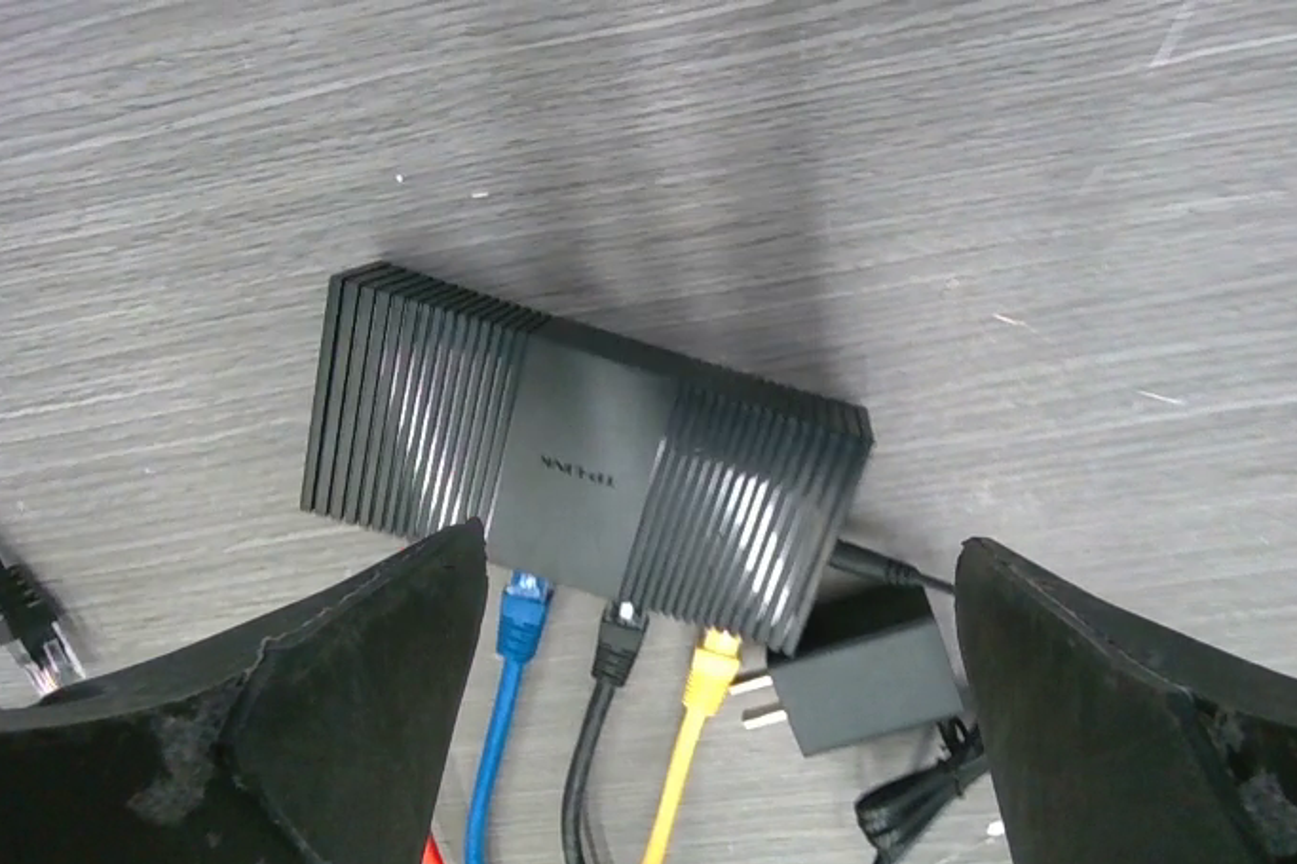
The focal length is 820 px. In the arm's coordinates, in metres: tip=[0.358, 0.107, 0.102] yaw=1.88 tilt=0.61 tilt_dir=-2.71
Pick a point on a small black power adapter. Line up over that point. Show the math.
Small black power adapter: at (849, 694)
Spot straight below the gripper: (737, 459)
Gap right in the picture ≈ 0.031 m
Gap up in the picture ≈ -0.070 m
Picture right, in the arm's axes = (cos(yaw), sin(yaw)) = (cos(1.88), sin(1.88)) = (-0.304, 0.953)
Picture up, in the arm's axes = (-sin(yaw), cos(yaw)) = (-0.953, -0.304)
Move = gap right × picture right + gap up × picture up = 0.031 × (-0.304, 0.953) + (-0.070) × (-0.953, -0.304) = (0.057, 0.051) m
Goal = tip + move = (0.358, 0.107) + (0.057, 0.051) = (0.415, 0.158) m
Distance to move = √(0.057² + 0.051²) = 0.076 m
Already lined up (within 0.02 m)? 0.076 ≥ 0.02, so no
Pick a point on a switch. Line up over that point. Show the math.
Switch: at (585, 466)
Spot straight below the gripper: (737, 459)
Gap right in the picture ≈ -0.039 m
Gap up in the picture ≈ -0.002 m
Picture right, in the arm's axes = (cos(yaw), sin(yaw)) = (cos(1.88), sin(1.88)) = (-0.304, 0.953)
Picture up, in the arm's axes = (-sin(yaw), cos(yaw)) = (-0.953, -0.304)
Move = gap right × picture right + gap up × picture up = -0.039 × (-0.304, 0.953) + (-0.002) × (-0.953, -0.304) = (0.014, -0.037) m
Goal = tip + move = (0.358, 0.107) + (0.014, -0.037) = (0.372, 0.070) m
Distance to move = √(0.014² + (-0.037)²) = 0.040 m
Already lined up (within 0.02 m)? 0.040 ≥ 0.02, so no
